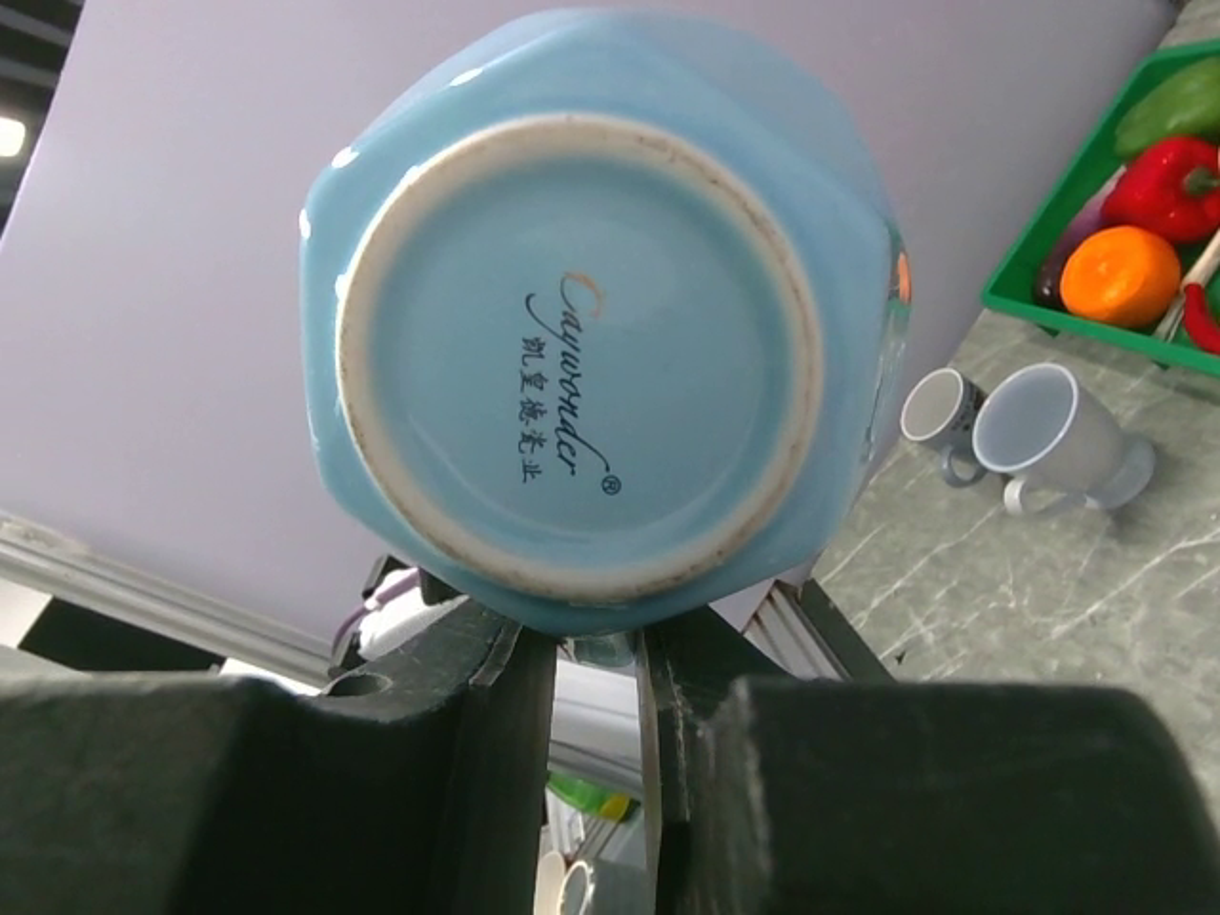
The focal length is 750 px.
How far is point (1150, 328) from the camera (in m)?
0.574
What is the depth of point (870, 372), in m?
0.081
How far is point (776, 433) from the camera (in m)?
0.080
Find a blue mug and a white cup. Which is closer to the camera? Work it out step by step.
Blue mug: pixel (607, 284), depth ~ 7.6 cm
White cup: pixel (1108, 467), depth ~ 52.4 cm
Compare the depths: 7.6 < 52.4
Closer to the camera: blue mug
